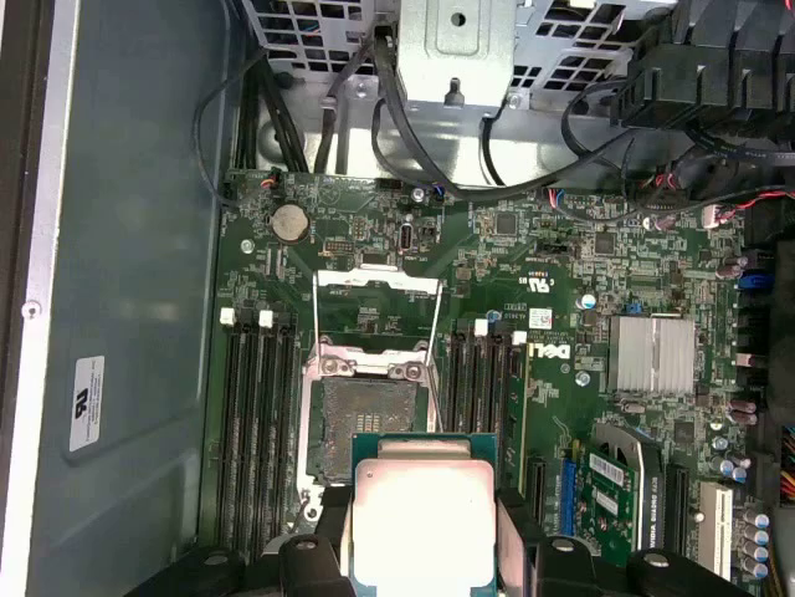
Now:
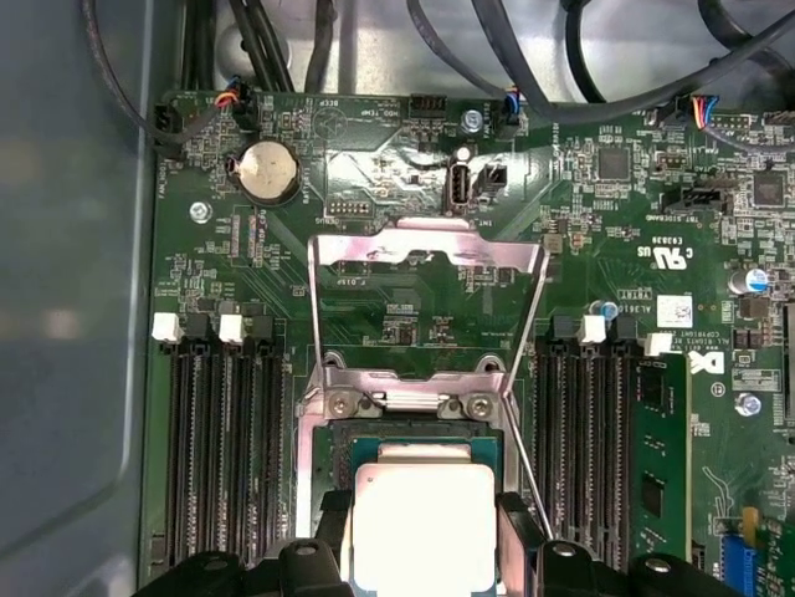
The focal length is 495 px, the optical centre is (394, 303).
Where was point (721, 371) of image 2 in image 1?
[567, 357]
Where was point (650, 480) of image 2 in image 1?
[511, 419]
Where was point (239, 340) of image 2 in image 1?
[270, 326]
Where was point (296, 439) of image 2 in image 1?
[301, 388]
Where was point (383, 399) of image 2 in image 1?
[354, 365]
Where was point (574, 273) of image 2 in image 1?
[478, 292]
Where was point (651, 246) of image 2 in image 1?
[527, 277]
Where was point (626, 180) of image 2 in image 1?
[514, 235]
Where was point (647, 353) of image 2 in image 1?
[513, 343]
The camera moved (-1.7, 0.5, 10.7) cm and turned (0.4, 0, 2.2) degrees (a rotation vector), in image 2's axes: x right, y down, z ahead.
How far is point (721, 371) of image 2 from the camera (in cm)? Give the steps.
Same point in image 1: (567, 357)
Lens distortion: small
With the camera's turn undone = (567, 357) rotated by (-0.4, 0, -2.2) degrees = (569, 354)
Disparity in x = 569 - 721 = -152 px
Pixels from centre = 569 - 394 = 175 px
Depth = (focal length · move right - pixels from centre · move ahead) / disparity = (495 · (-1.7) - 175 · 10.7) / (-152) = (-841.5 - 1872.5) / (-152) = -2714 / (-152) = 17.9 cm
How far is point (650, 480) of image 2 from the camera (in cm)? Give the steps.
Same point in image 1: (511, 419)
Lens distortion: small
With the camera's turn undone = (511, 419) rotated by (-0.4, 0, -2.2) degrees = (516, 418)
Disparity in x = 516 - 650 = -134 px
Pixels from centre = 516 - 394 = 122 px
Depth = (focal length · move right - pixels from centre · move ahead) / disparity = (495 · (-1.7) - 122 · 10.7) / (-134) = (-841.5 - 1305.4) / (-134) = -2146.9 / (-134) = 16.0 cm
